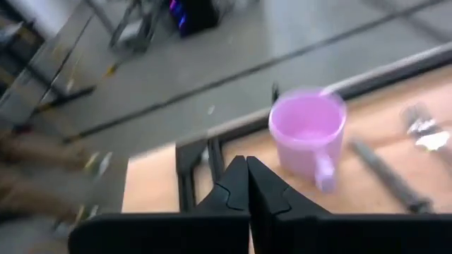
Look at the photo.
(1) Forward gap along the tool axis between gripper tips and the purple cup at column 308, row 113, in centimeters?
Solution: 21.5
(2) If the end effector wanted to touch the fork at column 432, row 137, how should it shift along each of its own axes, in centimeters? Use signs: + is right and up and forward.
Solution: (27.1, -6.1, 19.3)
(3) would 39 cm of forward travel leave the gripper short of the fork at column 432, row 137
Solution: no
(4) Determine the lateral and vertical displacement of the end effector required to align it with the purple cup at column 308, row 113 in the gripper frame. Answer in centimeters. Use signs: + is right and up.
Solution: (10.3, -3.5)
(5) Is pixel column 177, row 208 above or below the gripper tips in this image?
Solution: below
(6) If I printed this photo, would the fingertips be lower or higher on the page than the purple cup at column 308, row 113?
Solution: lower
